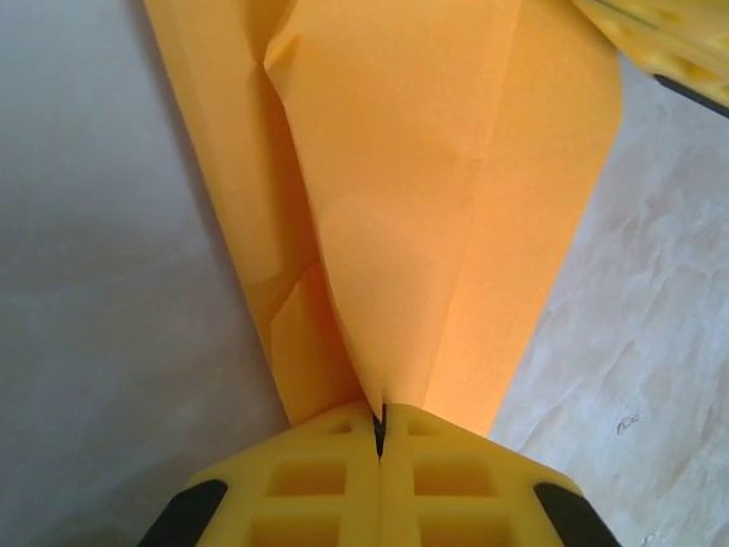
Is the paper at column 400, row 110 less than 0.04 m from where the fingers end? no
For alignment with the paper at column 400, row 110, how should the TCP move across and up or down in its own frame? 0.003 m right, 0.057 m up
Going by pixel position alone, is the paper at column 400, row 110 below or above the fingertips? above
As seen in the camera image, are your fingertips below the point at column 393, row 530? no
